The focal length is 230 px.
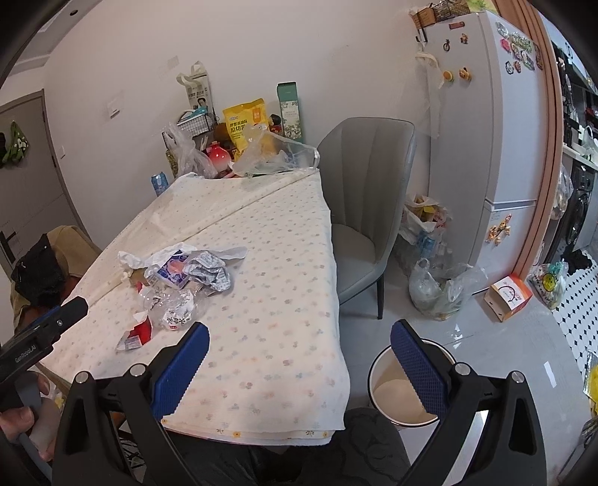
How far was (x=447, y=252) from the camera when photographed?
3.435 ft

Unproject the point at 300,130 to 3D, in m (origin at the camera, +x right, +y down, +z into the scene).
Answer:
(0.009, -0.606, 0.987)

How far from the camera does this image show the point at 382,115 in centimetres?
98.0

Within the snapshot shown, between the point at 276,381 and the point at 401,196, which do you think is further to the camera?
the point at 401,196

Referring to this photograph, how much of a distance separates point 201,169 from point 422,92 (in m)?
1.188

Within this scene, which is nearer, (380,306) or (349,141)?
(349,141)

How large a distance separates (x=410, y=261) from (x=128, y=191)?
182.2 cm

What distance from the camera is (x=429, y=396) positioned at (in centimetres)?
6.5

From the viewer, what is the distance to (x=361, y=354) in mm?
935

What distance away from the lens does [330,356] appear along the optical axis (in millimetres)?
228

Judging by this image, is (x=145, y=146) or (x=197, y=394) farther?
(x=145, y=146)

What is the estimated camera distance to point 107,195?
117.5cm

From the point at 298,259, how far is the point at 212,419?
0.260 m

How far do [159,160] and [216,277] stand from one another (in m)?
1.207

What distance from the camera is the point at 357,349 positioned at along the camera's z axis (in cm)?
95.5

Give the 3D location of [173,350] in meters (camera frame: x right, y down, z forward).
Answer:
(-0.052, 0.039, 0.080)

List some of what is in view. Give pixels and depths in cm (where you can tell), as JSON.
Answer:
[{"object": "full plastic bag", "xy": [441, 288], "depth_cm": 93.0}, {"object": "fridge", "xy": [486, 131]}, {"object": "small box", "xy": [510, 297]}, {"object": "grey chair", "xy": [366, 209], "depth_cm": 85.0}, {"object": "white bin", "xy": [405, 385]}]

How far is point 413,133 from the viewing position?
0.578 m
